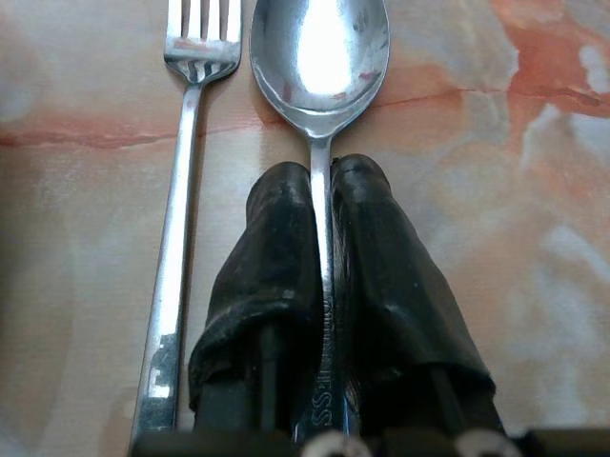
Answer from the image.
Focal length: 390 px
### Say the depth of the fork at [182, 191]. In centimetres, please. Round it. Just the number.
10

### The fork at [182, 191] is how far from the spoon bowl at [320, 57] (centimetres)? Round it. Just the number.
5

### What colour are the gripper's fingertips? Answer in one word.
Black

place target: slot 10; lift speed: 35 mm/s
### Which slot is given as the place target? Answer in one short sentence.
The place target is slot 10.

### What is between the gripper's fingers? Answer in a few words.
The handle of a spoon

### What is the distance between the camera and the surface at [286, 200] (centimetres)? Round it. Just the number.
7

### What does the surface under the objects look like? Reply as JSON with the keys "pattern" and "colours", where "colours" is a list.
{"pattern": "marbled", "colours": ["beige", "orange"]}

### Calculate the distance from the surface at [558, 105] to the surface at [281, 73]. In centimetres, please. Round it. Just the number.
9

